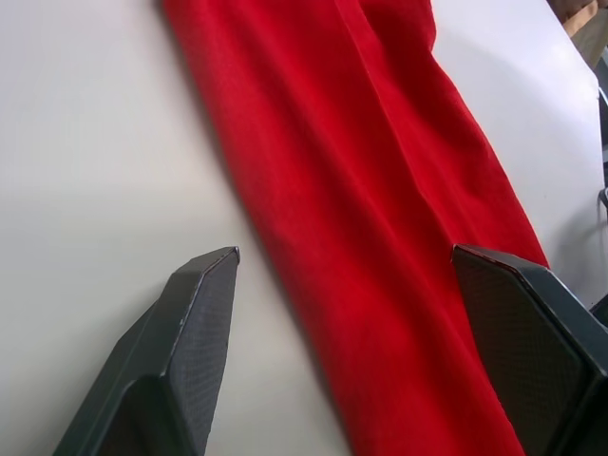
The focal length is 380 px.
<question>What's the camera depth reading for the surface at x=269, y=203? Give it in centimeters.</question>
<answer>11.1 centimetres.</answer>
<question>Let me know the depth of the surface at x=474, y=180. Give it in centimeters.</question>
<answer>18.6 centimetres.</answer>
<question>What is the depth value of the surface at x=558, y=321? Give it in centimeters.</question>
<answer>6.1 centimetres.</answer>
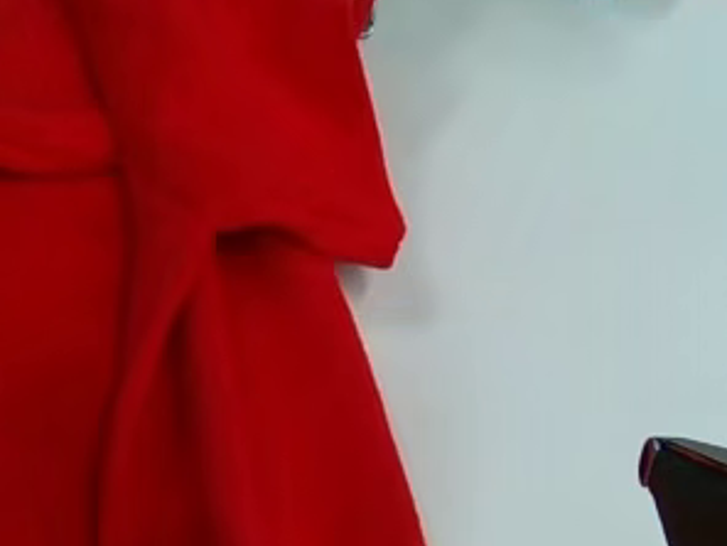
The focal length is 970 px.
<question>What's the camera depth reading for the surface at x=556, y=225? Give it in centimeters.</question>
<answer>27.9 centimetres.</answer>
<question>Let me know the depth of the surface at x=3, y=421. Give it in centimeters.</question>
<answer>17.8 centimetres.</answer>
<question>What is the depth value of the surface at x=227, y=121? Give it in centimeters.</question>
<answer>23.6 centimetres.</answer>
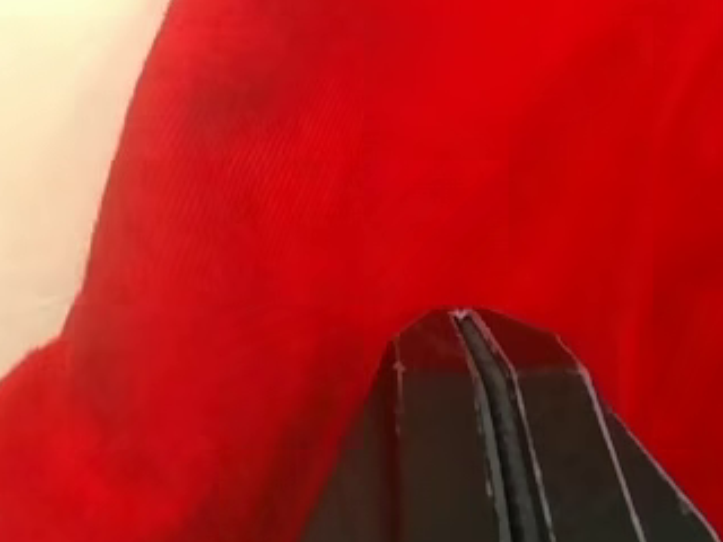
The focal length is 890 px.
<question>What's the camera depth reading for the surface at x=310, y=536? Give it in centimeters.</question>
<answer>6.3 centimetres.</answer>
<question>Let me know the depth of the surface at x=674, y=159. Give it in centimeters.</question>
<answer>11.1 centimetres.</answer>
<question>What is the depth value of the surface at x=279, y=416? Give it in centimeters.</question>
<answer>8.0 centimetres.</answer>
